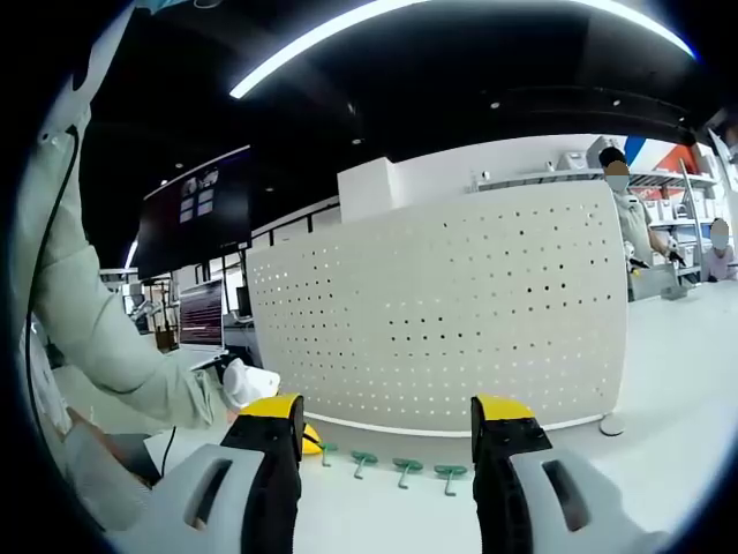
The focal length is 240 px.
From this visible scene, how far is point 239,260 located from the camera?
473.6 centimetres

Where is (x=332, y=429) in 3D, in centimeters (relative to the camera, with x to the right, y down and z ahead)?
(-9.3, 27.7, 40.0)

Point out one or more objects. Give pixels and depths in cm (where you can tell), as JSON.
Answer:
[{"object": "worktop", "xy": [680, 381]}, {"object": "pegboard", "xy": [461, 323], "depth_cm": 32.4}, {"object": "hooks", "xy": [404, 466], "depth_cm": 27.5}]

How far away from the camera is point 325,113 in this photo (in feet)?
6.712

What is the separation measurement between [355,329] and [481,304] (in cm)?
20.1

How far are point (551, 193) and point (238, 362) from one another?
476 millimetres

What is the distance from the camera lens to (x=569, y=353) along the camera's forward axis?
0.260 m

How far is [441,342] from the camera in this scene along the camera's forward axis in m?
0.337

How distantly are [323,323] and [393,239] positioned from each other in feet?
0.632

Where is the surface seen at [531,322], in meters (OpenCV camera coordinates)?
(0.202, 0.052, 0.284)

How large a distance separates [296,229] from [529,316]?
4.439 meters

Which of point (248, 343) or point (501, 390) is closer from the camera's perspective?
point (501, 390)

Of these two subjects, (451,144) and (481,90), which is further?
(451,144)

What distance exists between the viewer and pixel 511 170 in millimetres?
2290

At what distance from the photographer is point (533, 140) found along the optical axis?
2114 millimetres

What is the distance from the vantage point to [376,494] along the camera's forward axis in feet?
0.738

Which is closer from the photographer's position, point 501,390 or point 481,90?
point 501,390

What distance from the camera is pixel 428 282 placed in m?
0.339
